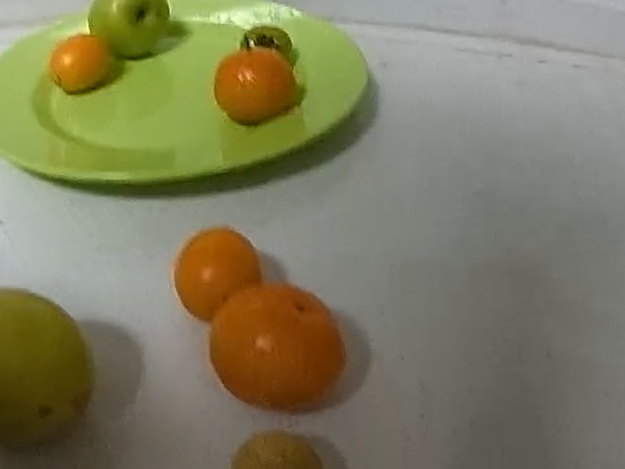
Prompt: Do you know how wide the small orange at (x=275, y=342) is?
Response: 4.2 cm

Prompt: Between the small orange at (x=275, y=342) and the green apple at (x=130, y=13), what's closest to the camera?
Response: the small orange

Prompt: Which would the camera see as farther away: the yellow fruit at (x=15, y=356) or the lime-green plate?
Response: the lime-green plate

